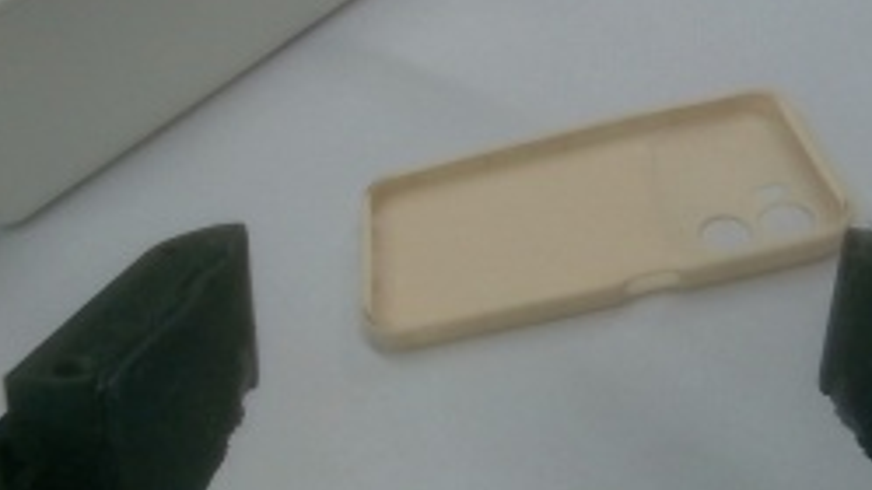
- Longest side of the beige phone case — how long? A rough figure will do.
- 0.17 metres.
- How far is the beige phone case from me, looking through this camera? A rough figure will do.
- Estimated at 0.28 metres.
